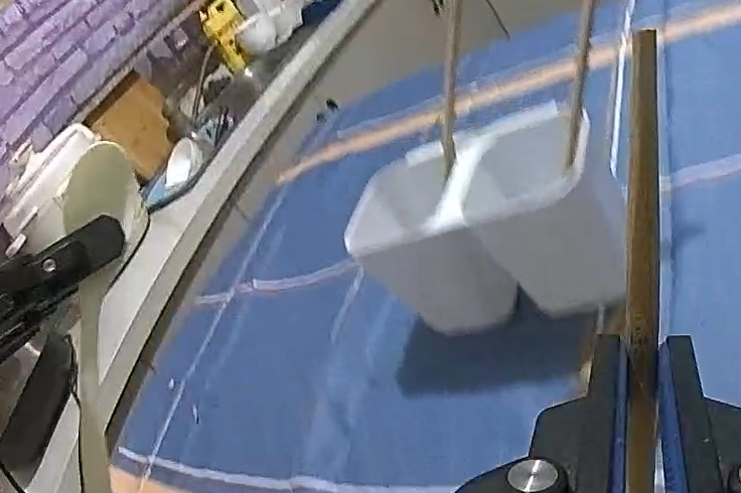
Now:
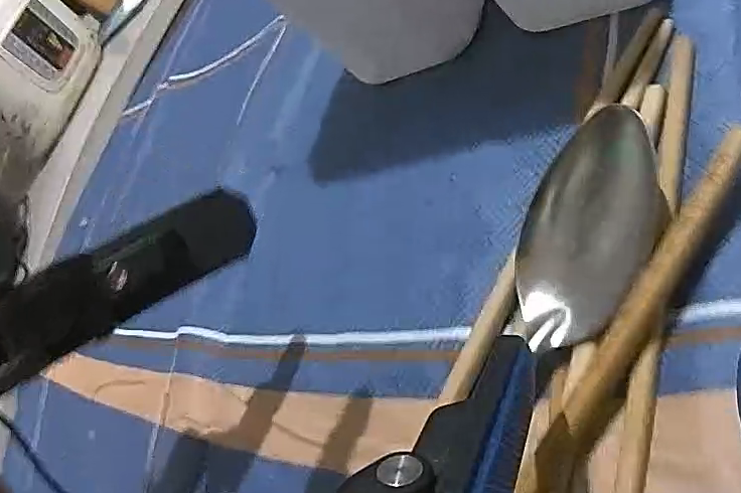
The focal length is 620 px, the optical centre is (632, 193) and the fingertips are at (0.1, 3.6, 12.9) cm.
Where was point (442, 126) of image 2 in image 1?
[491, 368]
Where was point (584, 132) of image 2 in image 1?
[583, 388]
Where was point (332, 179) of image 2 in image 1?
[415, 395]
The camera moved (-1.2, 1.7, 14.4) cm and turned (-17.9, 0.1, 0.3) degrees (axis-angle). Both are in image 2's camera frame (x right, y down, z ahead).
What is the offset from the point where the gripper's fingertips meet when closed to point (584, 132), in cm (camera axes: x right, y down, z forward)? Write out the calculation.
Match in image 1: (583, 388)
Lens distortion: too large to triangulate
Estimated depth: about 15.7 cm
Right of the camera = (x - centre x) * depth / focal length = (584 - 632) * 15.7 / 620 = -1.2 cm
Down from the camera = (y - centre y) * depth / focal length = (132 - 193) * 15.7 / 620 = -1.5 cm
From the fingertips = (right, down, depth) - fingertips = (-1.2, -1.5, 15.7) - (0.1, 3.6, 12.9) = (-1.3, -5.1, 2.8) cm
Between the fingers? no
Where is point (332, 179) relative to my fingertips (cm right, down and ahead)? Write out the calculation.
Match in image 1: (415, 395)
Lens distortion: large, but it mostly cancels out here
With the camera's turn undone = (415, 395) rotated by (17.9, -0.1, -0.3) degrees = (425, 196)
Disparity in x = 425 - 332 = 93 px
Pixels from centre = 425 - 632 = -207 px
Depth = (focal length * move right - pixels from centre * move ahead) / disparity = (620 * (-1.2) - (-207) * 14.4) / 93 = (-744 - (-2980.8)) / 93 = 2236.8 / 93 = 24.1 cm
Right of the camera: about -12.7 cm
Down from the camera: about -0.6 cm
From the fingertips = (right, down, depth) - fingertips = (-12.7, -0.6, 24.1) - (0.1, 3.6, 12.9) = (-12.8, -4.2, 11.2) cm
Between the fingers? no
